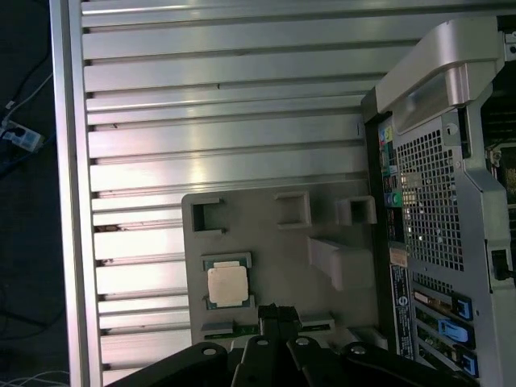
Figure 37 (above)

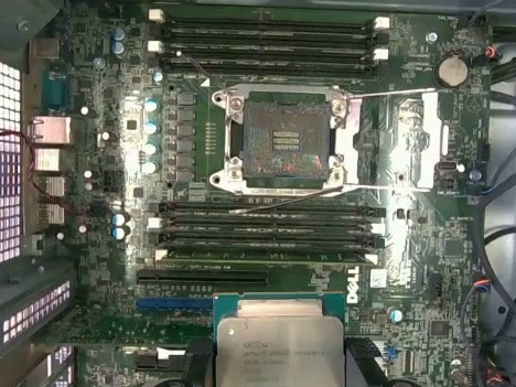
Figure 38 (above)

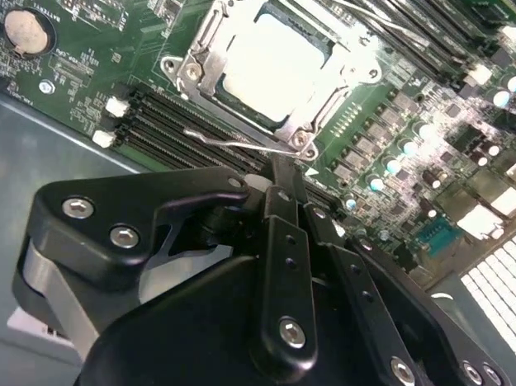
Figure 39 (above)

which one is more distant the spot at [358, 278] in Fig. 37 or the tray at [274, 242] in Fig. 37 The tray at [274, 242] in Fig. 37
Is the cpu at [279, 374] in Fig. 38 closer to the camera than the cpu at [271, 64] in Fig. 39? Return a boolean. True
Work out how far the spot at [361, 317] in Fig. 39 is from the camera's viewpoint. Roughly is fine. Approx. 8cm
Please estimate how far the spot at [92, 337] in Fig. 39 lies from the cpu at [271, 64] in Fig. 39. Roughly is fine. Approx. 15cm
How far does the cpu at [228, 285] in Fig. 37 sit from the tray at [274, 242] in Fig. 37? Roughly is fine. Approx. 7cm
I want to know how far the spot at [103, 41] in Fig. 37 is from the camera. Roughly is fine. Approx. 38cm
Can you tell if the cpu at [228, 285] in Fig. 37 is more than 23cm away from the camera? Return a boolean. True
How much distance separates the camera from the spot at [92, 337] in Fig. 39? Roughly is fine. Approx. 6cm
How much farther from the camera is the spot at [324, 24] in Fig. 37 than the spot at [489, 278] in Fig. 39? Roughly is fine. 19cm
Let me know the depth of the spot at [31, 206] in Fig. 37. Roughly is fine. Approx. 116cm
